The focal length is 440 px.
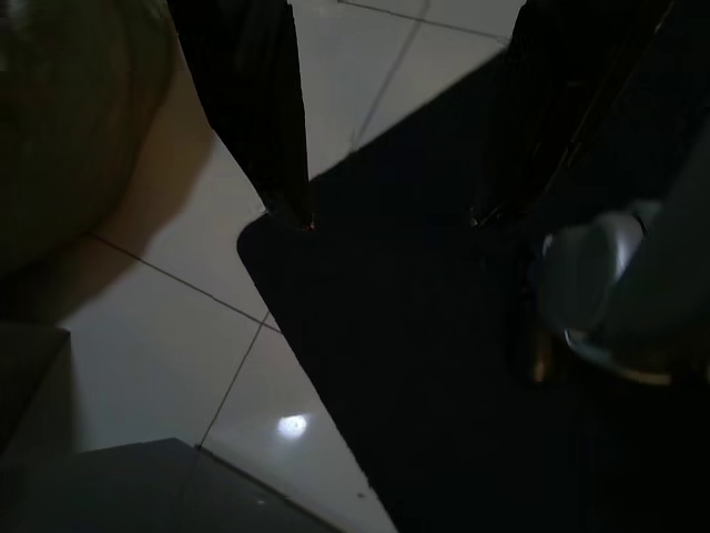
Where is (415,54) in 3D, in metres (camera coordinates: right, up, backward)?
(0.096, 0.352, -0.703)

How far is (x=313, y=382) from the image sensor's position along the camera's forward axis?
62.1 centimetres

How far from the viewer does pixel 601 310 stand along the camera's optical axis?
0.25 meters

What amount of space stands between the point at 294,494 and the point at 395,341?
247 millimetres

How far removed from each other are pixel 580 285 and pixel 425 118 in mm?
469

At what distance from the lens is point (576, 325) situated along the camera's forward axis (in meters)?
0.28

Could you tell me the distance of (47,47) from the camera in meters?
0.45

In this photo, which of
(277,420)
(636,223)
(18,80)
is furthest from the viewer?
(277,420)

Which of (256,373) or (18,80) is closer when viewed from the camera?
(18,80)

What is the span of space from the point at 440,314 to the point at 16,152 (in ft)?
1.76

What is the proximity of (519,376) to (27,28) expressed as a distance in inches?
26.47

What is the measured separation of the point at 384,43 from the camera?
715 mm

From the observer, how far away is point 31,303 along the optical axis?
2.579 ft

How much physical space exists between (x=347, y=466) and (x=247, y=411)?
6.36 inches

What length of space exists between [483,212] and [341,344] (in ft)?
1.77

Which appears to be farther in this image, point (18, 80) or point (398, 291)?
point (398, 291)

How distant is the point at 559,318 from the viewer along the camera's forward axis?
0.31 metres

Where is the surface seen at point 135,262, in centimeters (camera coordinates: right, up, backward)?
(-37.5, 2.0, -74.8)

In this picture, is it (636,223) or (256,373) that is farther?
(256,373)

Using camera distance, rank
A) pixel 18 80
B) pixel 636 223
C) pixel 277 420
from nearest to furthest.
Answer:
1. pixel 636 223
2. pixel 18 80
3. pixel 277 420

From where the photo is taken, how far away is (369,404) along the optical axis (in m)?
0.60

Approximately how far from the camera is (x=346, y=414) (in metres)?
0.60

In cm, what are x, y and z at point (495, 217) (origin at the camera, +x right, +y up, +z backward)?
(3.0, 1.2, -9.5)
